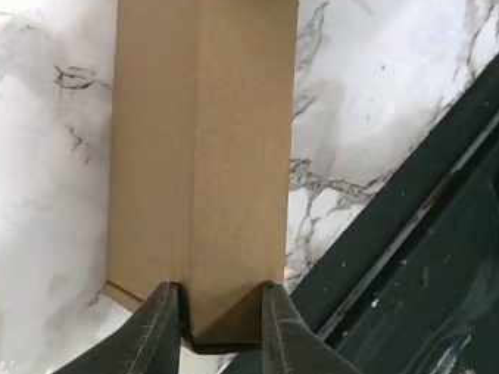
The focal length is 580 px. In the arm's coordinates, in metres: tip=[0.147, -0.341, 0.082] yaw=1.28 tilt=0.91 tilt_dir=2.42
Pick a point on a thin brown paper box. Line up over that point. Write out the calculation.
Thin brown paper box: pixel (206, 9)
Where the gripper would land: (220, 299)
Gap right in the picture ≈ -0.006 m
Gap up in the picture ≈ 0.070 m
Picture right, in the arm's axes = (cos(yaw), sin(yaw)) = (cos(1.28), sin(1.28)) = (0.287, 0.958)
Picture up, in the arm's axes = (-sin(yaw), cos(yaw)) = (-0.958, 0.287)
Move = gap right × picture right + gap up × picture up = -0.006 × (0.287, 0.958) + 0.070 × (-0.958, 0.287) = (-0.069, 0.014) m
Goal = tip + move = (0.147, -0.341) + (-0.069, 0.014) = (0.078, -0.327) m
Distance to move = √((-0.069)² + 0.014²) = 0.070 m
Lined up before moving (within 0.02 m)? 0.070 ≥ 0.02, so no
